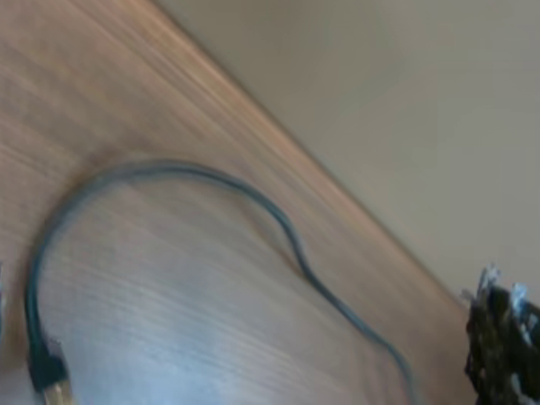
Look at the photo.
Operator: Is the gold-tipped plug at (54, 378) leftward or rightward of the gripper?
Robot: Left.
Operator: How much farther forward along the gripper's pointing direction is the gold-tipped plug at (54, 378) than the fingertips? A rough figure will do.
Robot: About 8 centimetres.
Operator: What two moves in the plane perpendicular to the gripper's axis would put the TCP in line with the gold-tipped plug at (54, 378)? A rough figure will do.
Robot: Left: 9 centimetres; down: 13 centimetres.
